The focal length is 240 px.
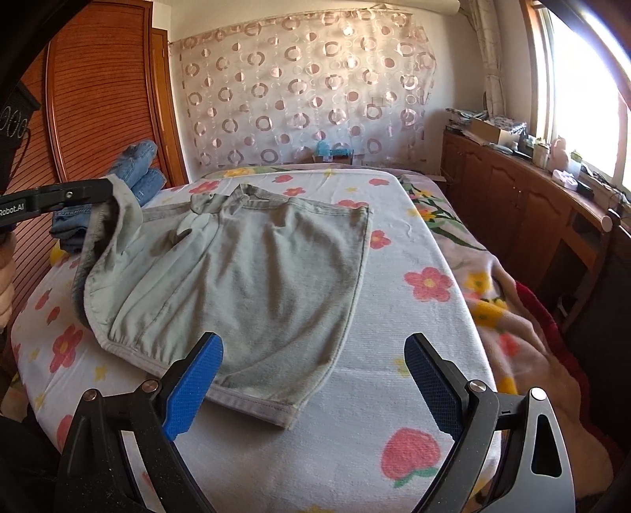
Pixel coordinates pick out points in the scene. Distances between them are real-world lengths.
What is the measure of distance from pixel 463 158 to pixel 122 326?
2.084 meters

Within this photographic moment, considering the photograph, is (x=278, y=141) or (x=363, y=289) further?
(x=278, y=141)

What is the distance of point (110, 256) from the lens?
204 millimetres

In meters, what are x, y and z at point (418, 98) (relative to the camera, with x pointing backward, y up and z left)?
(-1.645, 1.455, -0.874)

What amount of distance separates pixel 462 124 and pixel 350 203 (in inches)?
76.48

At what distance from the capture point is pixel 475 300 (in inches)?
21.62

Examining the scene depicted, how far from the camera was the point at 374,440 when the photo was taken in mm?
117

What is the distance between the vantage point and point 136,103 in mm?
854

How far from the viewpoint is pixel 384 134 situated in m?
1.895

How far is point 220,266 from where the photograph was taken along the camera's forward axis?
0.238m

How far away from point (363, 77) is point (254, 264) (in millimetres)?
2129

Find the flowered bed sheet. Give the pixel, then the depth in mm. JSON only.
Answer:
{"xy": [394, 316], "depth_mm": 187}

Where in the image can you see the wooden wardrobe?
(99, 99)

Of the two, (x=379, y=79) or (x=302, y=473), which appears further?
(x=379, y=79)

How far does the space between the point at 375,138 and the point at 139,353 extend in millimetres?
2240

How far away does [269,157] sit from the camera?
2104 mm

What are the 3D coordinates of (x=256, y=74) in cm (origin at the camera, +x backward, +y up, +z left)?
(-161.7, 164.8, 46.8)

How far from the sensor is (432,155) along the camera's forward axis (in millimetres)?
1942

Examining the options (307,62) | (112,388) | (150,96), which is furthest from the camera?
(307,62)
